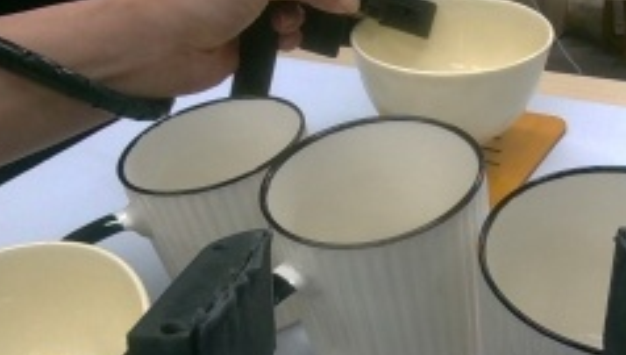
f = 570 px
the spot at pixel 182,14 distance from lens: 0.294 m
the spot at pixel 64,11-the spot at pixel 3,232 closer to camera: the spot at pixel 64,11
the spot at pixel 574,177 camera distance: 0.193 m
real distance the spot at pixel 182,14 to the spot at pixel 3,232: 0.246 m
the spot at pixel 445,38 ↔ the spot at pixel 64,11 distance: 0.236 m
